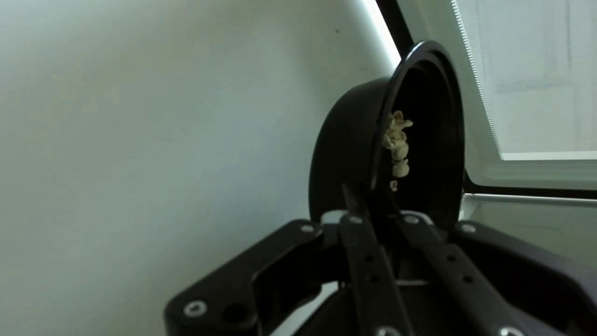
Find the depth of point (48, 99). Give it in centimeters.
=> Close to 16.4 cm.
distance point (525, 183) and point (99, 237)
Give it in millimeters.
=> Approximately 481 mm.
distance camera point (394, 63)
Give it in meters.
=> It's about 0.382 m away.
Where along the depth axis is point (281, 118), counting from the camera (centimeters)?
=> Maybe 27.5 cm.
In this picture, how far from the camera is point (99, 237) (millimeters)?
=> Approximately 183 mm.
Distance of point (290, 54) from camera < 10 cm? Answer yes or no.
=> no
